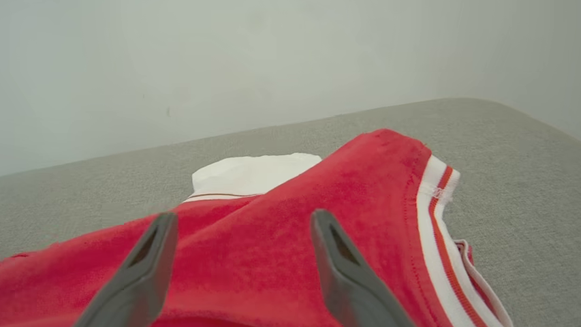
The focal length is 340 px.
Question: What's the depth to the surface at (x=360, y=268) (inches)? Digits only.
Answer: 3.4

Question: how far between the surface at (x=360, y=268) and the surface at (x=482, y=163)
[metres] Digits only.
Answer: 0.284

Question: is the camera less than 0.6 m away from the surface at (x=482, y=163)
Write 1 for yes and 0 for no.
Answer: 1

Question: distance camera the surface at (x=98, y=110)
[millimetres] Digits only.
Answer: 589

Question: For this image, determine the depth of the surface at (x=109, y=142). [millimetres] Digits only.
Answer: 613

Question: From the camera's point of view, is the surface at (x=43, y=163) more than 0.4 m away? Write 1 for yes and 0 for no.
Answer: 1

